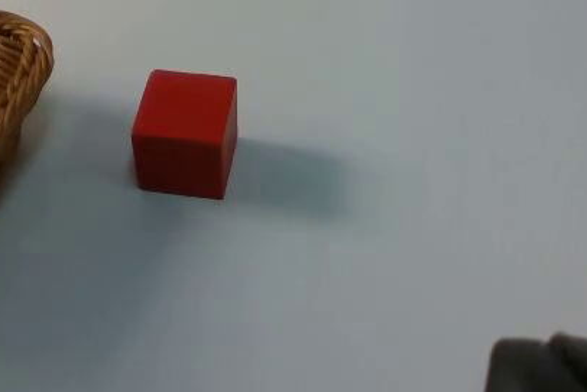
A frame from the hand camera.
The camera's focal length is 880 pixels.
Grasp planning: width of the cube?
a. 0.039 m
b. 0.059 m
b. 0.059 m
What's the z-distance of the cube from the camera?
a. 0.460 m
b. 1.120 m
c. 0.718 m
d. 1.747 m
a. 0.460 m
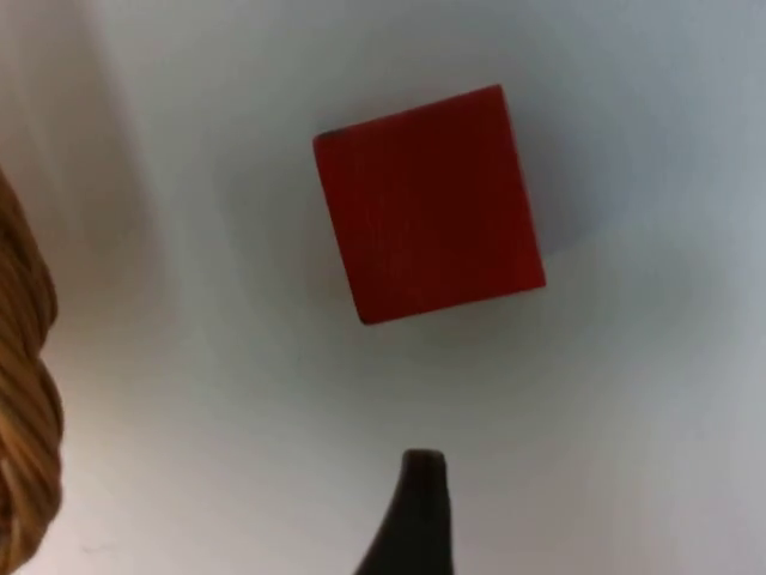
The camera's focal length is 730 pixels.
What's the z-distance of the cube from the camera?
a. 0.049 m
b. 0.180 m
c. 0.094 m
b. 0.180 m
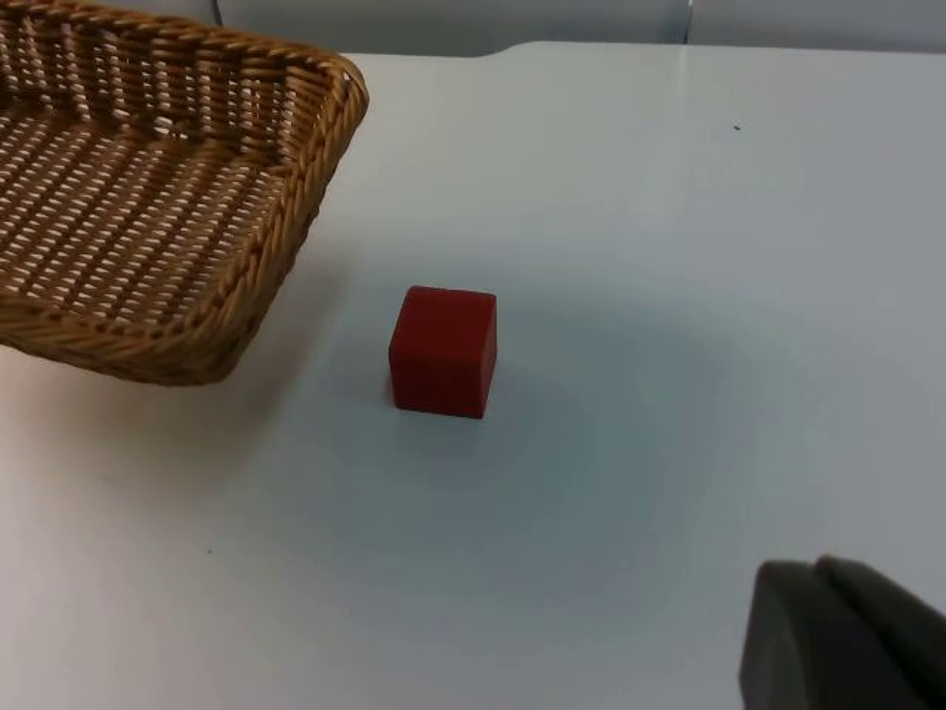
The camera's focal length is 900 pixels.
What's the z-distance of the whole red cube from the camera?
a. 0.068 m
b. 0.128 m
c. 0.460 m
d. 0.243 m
c. 0.460 m
